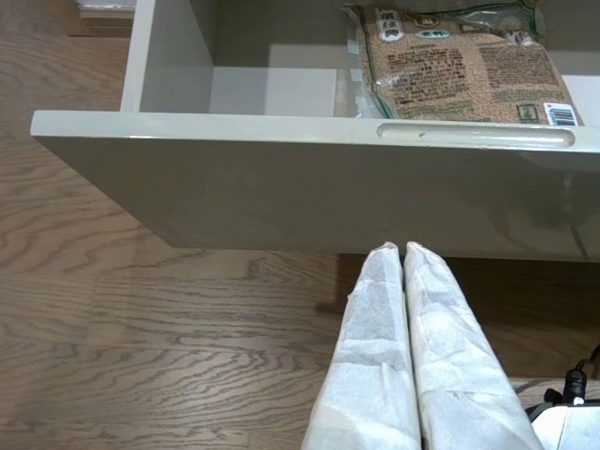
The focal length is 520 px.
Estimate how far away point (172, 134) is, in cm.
32.5
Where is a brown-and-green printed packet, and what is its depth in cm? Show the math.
Location: (459, 74)
Edges: (362, 68), (552, 62)
Span in the image = sqrt((552 - 362)^2 + (68 - 62)^2) = 190 px
Real span: about 18.7 cm
Depth = focal length * real span / span in the image = 520 * 18.7 / 190 = 51.2 cm
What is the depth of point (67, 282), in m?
0.94
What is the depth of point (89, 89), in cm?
103.8
